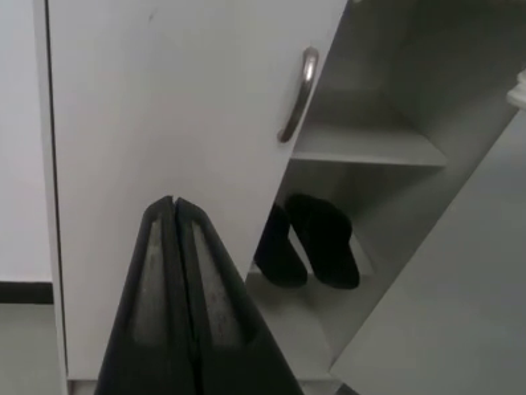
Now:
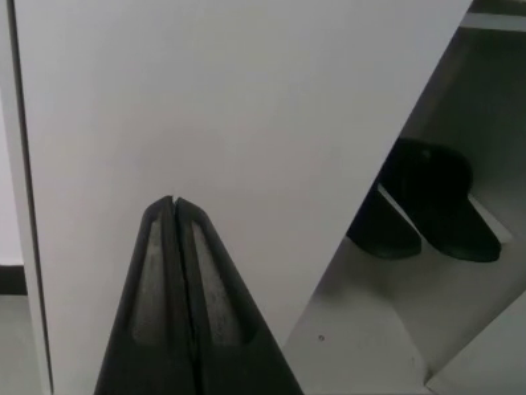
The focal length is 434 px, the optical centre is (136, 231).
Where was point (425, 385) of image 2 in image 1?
[329, 371]
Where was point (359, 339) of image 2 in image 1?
[287, 339]
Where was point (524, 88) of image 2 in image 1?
[382, 175]
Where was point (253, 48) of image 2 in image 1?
[185, 194]
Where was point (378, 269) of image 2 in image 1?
[307, 287]
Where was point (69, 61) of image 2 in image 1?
[92, 201]
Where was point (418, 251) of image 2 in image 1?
[304, 282]
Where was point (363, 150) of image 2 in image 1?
[251, 236]
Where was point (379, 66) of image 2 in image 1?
[251, 200]
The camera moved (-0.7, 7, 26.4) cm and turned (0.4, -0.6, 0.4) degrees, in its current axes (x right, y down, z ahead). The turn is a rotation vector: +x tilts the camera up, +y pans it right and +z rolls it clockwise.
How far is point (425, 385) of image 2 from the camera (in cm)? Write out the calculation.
Same point in image 1: (329, 371)
Lens distortion: too large to triangulate
Depth by eye ≈ 61.2 cm
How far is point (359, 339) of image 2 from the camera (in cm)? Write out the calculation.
Same point in image 1: (287, 339)
Lens distortion: small
With the camera's turn undone = (287, 339) rotated by (-0.4, 0.6, -0.4) degrees = (293, 342)
Disparity in x = 293 − 359 = -66 px
Pixels from centre = 293 − 136 = 157 px
Depth = (focal length × move right − pixels from centre × move ahead) ÷ disparity = (434 × (-0.7) − 157 × 26.4) ÷ (-66) = (-303.8 − 4144.8) ÷ (-66) = -4448.6 ÷ (-66) = 67.4 cm
